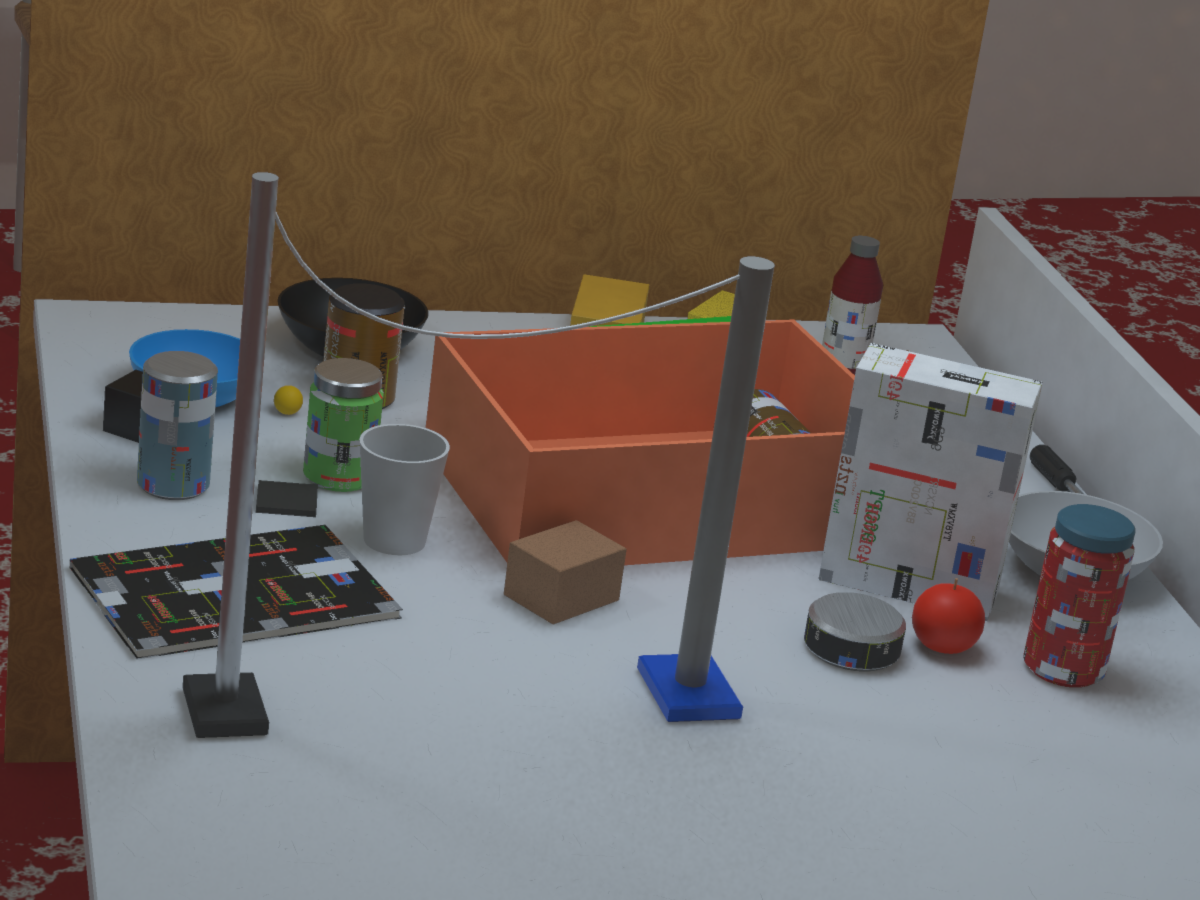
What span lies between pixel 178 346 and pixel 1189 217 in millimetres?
3269

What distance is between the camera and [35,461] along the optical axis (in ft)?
9.68

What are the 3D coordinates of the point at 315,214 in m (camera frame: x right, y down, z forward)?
(-0.308, -0.255, 2.897)

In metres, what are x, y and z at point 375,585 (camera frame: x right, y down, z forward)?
(-0.193, 0.117, 2.300)

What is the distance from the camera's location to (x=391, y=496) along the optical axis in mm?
2343

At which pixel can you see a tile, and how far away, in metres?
[287, 498], 2.435 metres

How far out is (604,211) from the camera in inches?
117.04

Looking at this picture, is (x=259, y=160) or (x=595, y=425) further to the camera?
(x=259, y=160)

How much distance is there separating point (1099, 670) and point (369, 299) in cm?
80.0

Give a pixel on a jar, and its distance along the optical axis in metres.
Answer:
(1080, 595), 2.266 metres

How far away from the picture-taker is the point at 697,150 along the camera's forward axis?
2.97 metres

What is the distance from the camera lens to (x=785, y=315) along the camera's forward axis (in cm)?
308.2

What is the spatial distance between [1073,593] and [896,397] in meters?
0.23

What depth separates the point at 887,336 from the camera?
3.00 metres

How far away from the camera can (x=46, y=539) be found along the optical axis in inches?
117.95

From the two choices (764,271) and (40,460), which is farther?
(40,460)

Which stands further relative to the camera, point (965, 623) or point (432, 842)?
point (965, 623)

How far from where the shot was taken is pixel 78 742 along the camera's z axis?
2039 millimetres

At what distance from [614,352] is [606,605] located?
1.175 feet
